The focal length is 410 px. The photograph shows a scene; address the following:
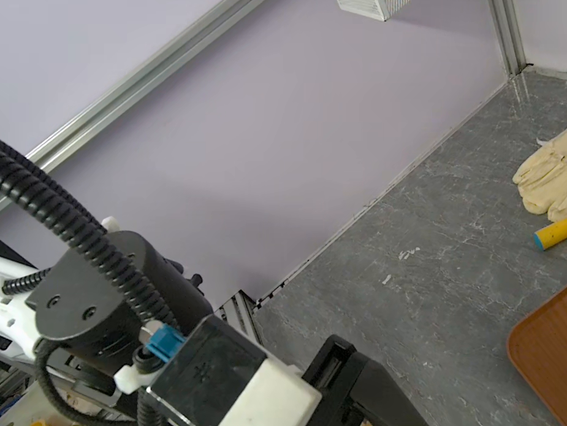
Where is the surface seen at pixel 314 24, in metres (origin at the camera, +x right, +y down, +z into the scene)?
(0.057, -0.282, 0.691)

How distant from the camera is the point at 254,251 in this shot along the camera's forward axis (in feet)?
2.64

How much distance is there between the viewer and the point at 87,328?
0.20 metres

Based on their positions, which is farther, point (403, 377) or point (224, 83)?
point (224, 83)

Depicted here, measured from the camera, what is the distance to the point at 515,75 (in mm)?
777

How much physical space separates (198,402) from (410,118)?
2.458 ft

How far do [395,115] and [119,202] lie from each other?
0.50 metres

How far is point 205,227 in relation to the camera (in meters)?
0.76

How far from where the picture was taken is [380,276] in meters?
0.65

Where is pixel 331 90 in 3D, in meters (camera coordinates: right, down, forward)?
(0.091, -0.198, 0.735)

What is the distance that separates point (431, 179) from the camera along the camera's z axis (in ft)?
2.38

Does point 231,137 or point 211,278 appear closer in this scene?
point 231,137

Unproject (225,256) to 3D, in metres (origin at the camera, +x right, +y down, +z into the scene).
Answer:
(-0.099, 0.077, 0.796)

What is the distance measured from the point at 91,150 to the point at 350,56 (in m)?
0.43

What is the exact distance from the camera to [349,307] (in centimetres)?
65.0

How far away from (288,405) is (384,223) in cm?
62.5

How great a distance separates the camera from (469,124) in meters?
0.76

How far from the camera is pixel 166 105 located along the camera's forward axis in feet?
2.23

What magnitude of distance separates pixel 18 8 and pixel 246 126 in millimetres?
305

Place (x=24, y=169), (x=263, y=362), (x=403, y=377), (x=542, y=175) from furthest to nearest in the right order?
1. (x=542, y=175)
2. (x=403, y=377)
3. (x=24, y=169)
4. (x=263, y=362)

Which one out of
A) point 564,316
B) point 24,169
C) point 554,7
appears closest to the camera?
point 24,169

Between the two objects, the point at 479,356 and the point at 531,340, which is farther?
the point at 479,356

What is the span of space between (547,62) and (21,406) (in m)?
1.20
